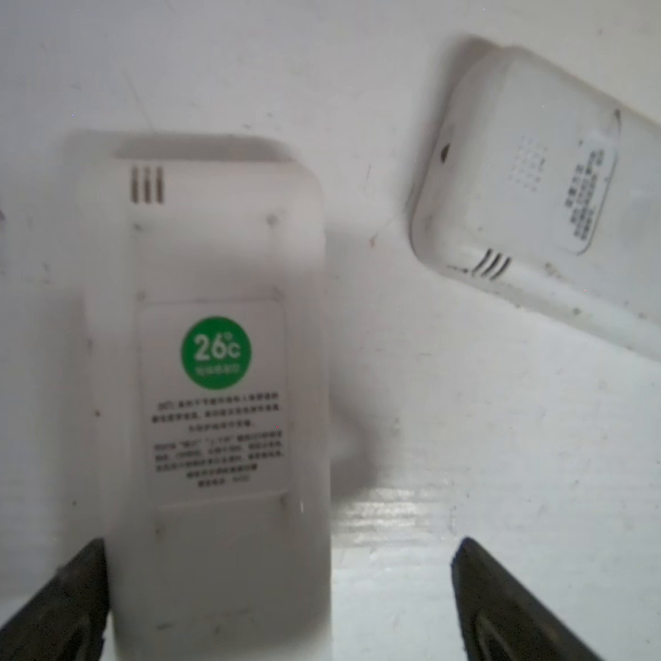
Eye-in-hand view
| tool tip to the white remote control seen at (215, 333) (inches) | 2.1 |
